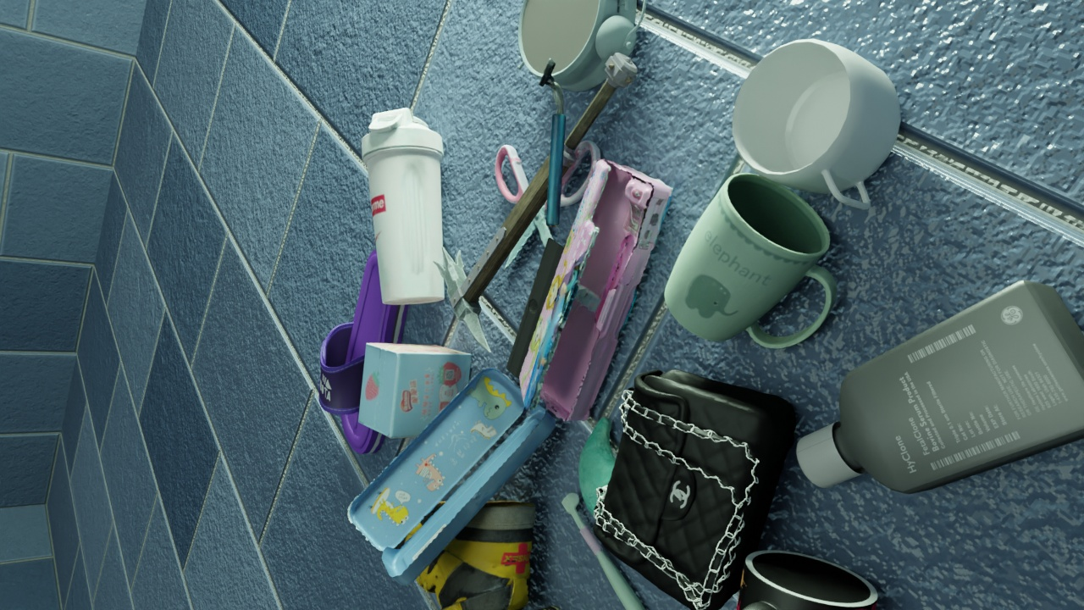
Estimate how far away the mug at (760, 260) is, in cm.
55.2
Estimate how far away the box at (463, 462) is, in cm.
75.3
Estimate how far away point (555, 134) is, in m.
0.683
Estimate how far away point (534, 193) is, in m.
0.732
